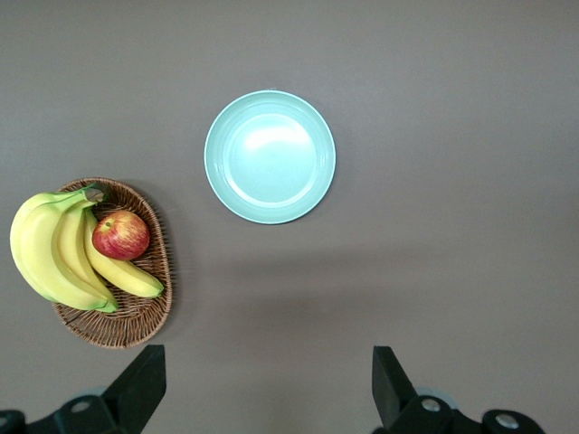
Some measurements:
Compute the distance from the fingertips to the plate at 270,149. (Unit: m) Answer in a sentence. Answer: It measures 0.415 m.
